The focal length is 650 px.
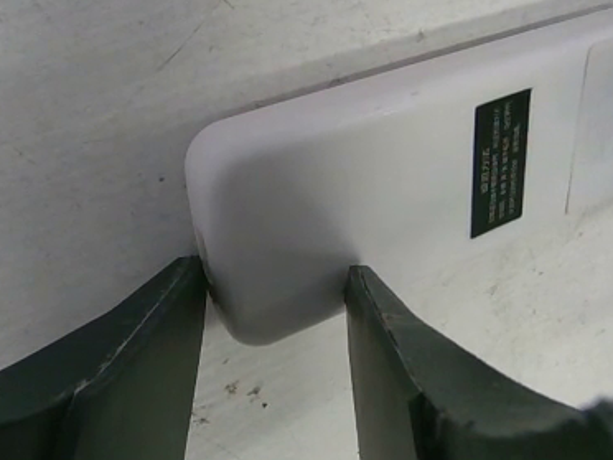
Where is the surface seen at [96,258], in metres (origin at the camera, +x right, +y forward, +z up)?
(-0.045, 0.139, -0.006)

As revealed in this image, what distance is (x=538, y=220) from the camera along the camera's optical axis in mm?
176

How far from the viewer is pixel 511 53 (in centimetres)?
14.9

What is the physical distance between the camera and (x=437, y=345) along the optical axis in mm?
96

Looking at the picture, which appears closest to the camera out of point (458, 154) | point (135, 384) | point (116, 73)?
point (135, 384)

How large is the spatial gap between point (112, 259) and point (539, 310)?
14.7 cm

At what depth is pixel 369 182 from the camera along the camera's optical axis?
0.141 meters

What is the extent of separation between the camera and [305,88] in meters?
0.145

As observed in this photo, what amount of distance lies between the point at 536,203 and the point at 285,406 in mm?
88

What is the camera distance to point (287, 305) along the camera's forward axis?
14.5cm

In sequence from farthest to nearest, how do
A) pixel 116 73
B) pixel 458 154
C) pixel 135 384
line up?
pixel 458 154 → pixel 116 73 → pixel 135 384

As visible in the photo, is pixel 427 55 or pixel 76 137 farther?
pixel 427 55

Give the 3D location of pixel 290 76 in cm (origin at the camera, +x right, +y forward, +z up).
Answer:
(-0.3, 14.2, 3.4)

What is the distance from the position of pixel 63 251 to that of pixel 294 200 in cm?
5.0

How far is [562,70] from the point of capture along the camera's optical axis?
6.06 inches

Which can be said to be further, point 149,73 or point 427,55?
point 427,55

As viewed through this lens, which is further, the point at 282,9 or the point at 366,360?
the point at 282,9

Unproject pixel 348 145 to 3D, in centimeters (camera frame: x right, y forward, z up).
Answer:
(0.9, 13.4, 1.7)

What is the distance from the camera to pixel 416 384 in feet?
0.263

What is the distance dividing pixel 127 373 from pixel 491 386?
4.7 cm

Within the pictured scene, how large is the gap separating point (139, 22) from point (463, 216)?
0.088 metres

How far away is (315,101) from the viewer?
13.5 centimetres
